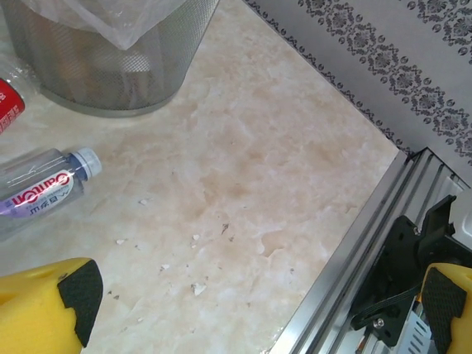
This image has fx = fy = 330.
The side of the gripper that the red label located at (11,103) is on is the left.
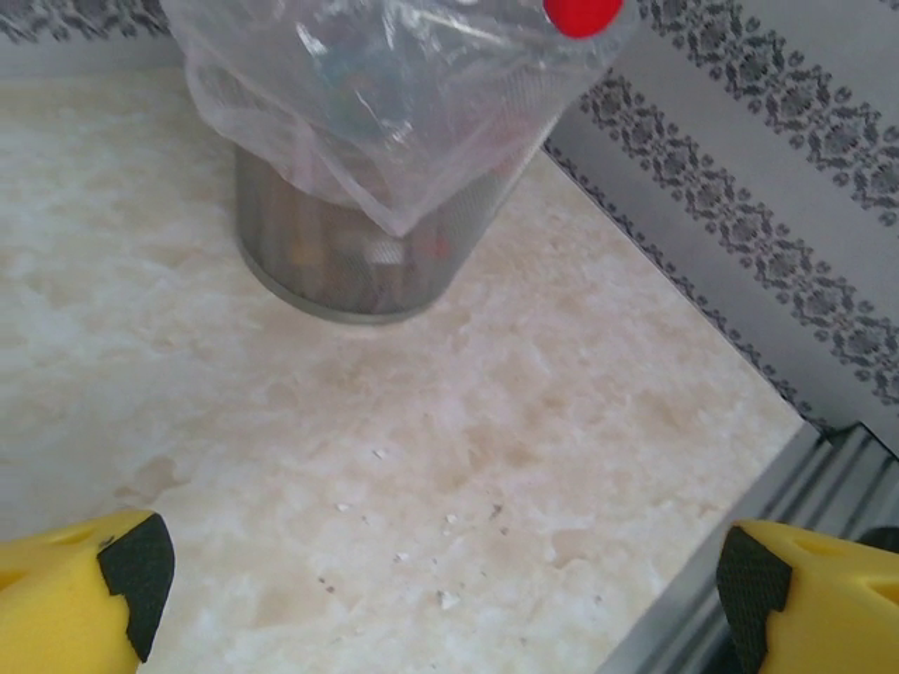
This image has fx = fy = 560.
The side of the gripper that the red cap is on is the right.
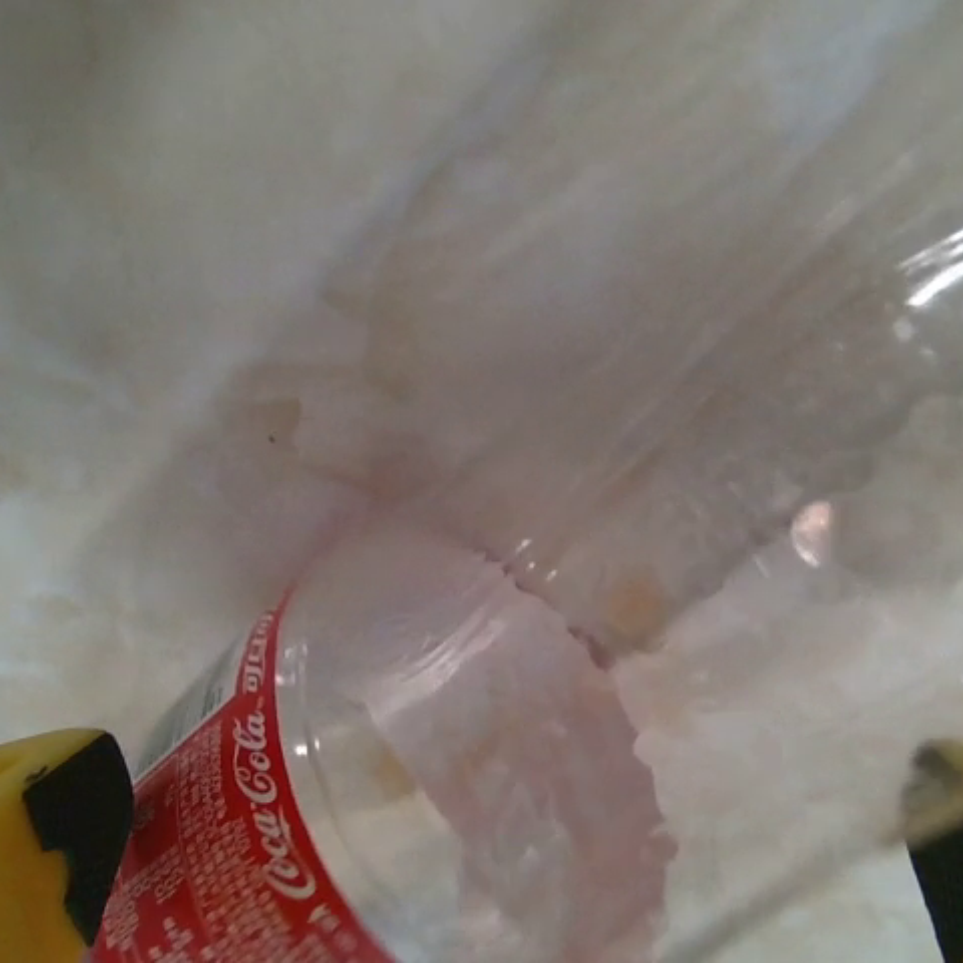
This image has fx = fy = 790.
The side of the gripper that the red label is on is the left.
